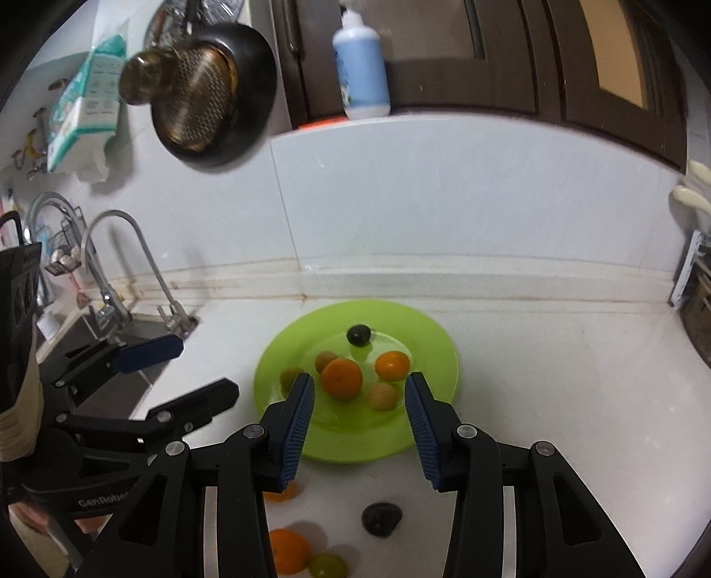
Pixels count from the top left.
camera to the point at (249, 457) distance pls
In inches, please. about 2.5 in
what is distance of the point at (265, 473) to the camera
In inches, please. about 2.5 in
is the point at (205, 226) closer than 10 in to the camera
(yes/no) no
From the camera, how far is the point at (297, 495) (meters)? about 0.188 m
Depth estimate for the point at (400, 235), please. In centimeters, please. about 35.1 cm
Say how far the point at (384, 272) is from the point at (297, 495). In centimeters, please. about 29.1 cm
